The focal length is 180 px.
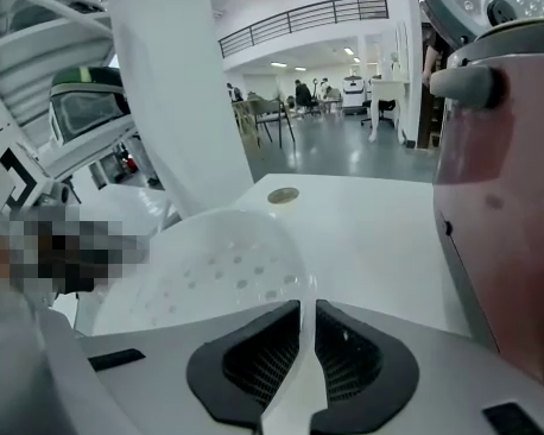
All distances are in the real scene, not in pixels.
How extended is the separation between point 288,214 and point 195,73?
50.9 centimetres

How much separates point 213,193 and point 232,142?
193 millimetres

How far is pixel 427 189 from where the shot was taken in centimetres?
23.0

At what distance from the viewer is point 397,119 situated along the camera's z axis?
2170 mm

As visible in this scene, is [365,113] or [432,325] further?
[365,113]

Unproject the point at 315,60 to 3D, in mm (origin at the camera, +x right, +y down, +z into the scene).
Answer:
(1026, -4443, 3957)

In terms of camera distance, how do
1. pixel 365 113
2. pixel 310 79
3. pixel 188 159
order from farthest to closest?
pixel 310 79 → pixel 365 113 → pixel 188 159

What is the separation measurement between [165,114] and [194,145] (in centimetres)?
11.6

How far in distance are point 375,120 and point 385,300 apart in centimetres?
250.5

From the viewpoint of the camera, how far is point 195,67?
42.4cm

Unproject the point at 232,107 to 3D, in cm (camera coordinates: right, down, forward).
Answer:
(-15.0, -37.9, 57.3)

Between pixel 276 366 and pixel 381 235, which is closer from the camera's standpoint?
pixel 276 366

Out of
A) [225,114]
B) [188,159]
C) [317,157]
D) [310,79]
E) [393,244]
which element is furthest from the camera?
[310,79]

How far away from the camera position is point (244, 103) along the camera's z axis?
6.114 feet

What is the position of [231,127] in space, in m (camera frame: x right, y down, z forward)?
(-0.150, -0.308, 0.590)

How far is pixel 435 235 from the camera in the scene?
162 millimetres

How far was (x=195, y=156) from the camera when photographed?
505 mm

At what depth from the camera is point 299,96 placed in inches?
164.51

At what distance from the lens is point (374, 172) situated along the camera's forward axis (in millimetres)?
1404

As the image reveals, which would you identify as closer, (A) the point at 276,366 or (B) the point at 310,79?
(A) the point at 276,366

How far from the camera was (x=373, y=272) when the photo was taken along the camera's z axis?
158 mm

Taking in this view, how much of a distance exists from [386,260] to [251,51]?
21.857 ft

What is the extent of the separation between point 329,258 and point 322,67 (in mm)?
5885
